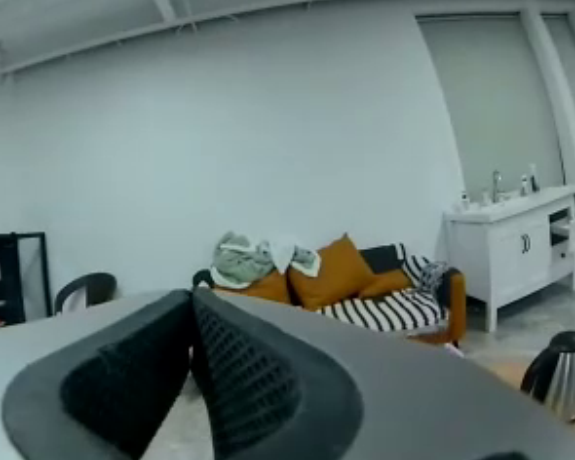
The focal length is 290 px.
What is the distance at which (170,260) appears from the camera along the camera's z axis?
89.74 inches

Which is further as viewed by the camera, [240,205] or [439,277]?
[240,205]

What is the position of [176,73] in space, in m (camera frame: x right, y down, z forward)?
(-0.899, -1.319, 2.125)

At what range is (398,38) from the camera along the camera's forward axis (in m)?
2.32

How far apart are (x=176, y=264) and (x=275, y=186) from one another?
100.5 cm

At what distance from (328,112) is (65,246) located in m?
2.57

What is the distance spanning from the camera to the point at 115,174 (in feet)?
7.07

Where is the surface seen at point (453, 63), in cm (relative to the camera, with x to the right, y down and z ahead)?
(172.4, -147.4, 257.3)

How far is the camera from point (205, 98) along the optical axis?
218.0cm

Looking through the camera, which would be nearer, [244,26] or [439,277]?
[439,277]

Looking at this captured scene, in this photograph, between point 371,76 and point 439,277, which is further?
point 371,76

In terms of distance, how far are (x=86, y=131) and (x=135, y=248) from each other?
115.4 centimetres

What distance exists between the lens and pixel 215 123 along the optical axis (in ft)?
7.26

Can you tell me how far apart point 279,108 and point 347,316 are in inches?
62.36

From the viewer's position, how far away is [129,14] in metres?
1.81

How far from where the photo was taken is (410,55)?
2.35m

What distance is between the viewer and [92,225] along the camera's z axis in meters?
2.18

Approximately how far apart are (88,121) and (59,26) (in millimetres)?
1002

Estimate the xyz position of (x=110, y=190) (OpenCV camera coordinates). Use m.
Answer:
(-1.469, -0.279, 2.164)

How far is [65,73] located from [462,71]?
3952mm

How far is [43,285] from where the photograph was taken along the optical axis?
2106mm
